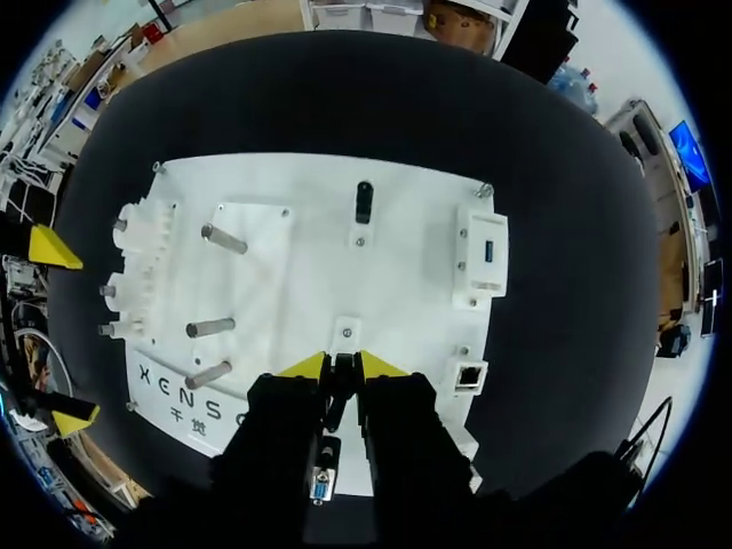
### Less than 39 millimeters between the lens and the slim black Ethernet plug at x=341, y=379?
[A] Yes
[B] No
[B]

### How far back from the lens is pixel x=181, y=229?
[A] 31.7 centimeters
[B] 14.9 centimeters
[B]

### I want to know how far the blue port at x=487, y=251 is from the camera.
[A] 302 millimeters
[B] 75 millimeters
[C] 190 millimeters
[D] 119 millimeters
[D]

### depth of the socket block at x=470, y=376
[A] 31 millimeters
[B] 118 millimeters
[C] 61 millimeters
[B]

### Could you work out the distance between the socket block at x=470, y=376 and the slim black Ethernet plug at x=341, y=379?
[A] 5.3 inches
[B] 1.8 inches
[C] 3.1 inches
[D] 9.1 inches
[C]

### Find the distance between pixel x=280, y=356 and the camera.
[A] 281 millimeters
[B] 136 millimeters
[B]

